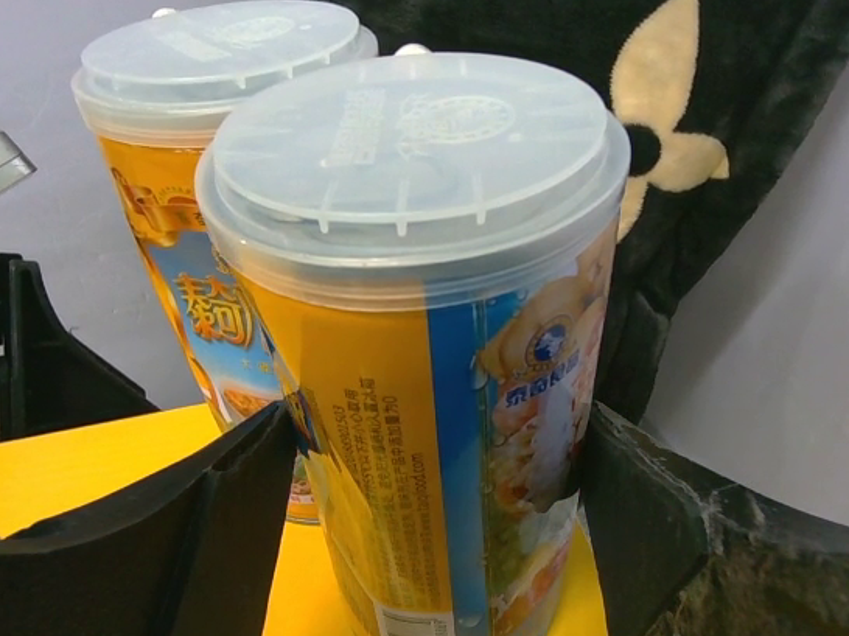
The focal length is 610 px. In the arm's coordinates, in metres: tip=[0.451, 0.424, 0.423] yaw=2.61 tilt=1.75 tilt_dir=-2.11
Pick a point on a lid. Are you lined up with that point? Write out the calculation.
Lid: at (395, 182)
Spot straight below the gripper: (438, 414)
Gap right in the image ≈ -0.002 m
Gap up in the image ≈ -0.028 m (measured parallel to the ground, though from here the point appears above the landing spot)
Image right, in the arm's axes = (cos(yaw), sin(yaw)) = (cos(2.61), sin(2.61)) = (-0.862, 0.507)
Image up, in the arm's axes = (-sin(yaw), cos(yaw)) = (-0.507, -0.862)
Move = gap right × image right + gap up × image up = -0.002 × (-0.862, 0.507) + (-0.028) × (-0.507, -0.862) = (0.016, 0.023) m
New position = tip + move = (0.451, 0.424) + (0.016, 0.023) = (0.467, 0.447) m
Length of the move = √(0.016² + 0.023²) = 0.028 m
Lined up (within 0.02 m)? 0.028 ≥ 0.02, so no
